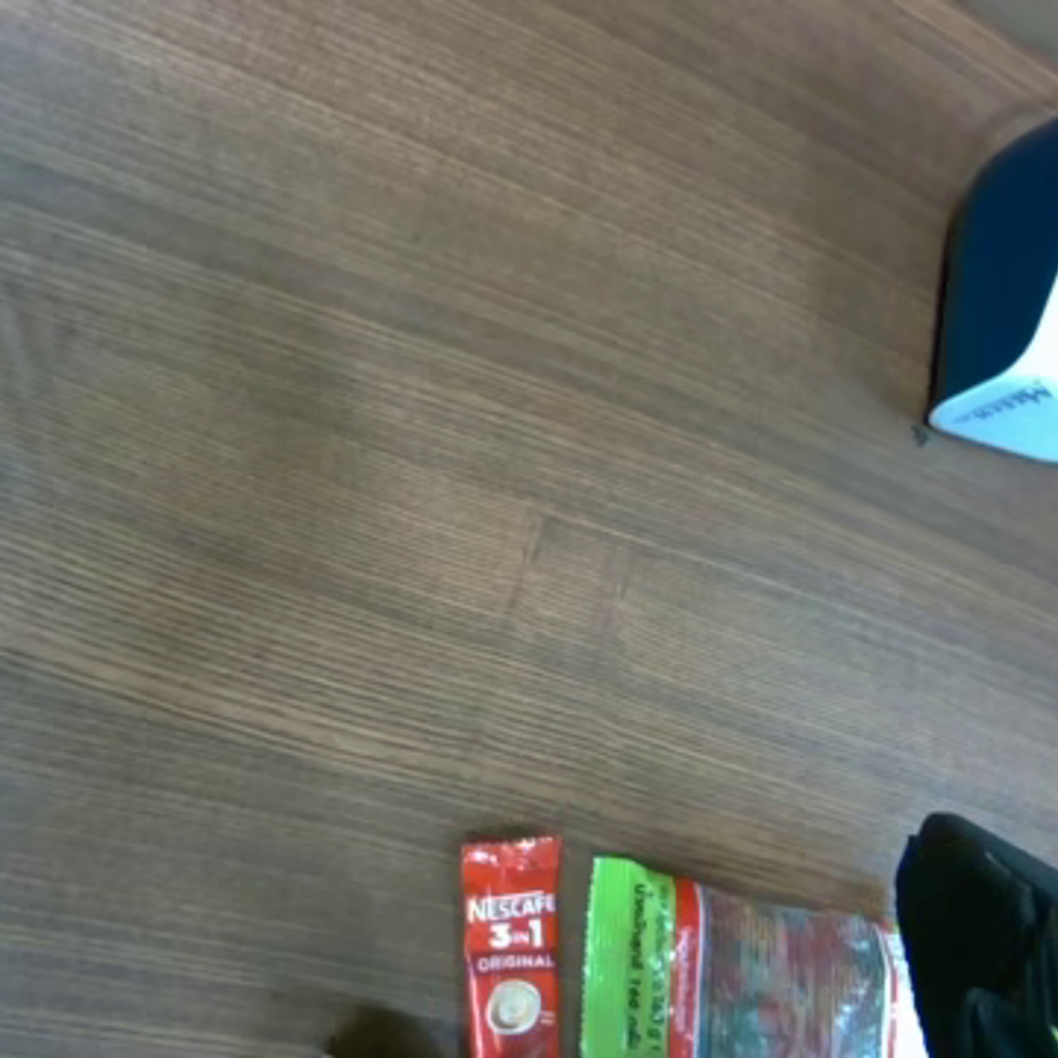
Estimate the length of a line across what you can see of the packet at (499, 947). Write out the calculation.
Actual size ≈ 3.1 cm
Edge pixels: (465, 947), (556, 947)
Size in pixels = 556 − 465 = 91 px
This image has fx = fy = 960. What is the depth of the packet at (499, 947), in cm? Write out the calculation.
Distance from the camera = focal length × actual size / size in pixels = 960 × 3.1 / 91 = 32.7 cm
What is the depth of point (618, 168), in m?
0.36
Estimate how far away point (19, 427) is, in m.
0.28
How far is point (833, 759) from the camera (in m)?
0.36
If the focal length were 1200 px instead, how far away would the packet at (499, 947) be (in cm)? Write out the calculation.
Distance from the camera = focal length × actual size / size in pixels = 1200 × 3.1 / 91 = 40.9 cm
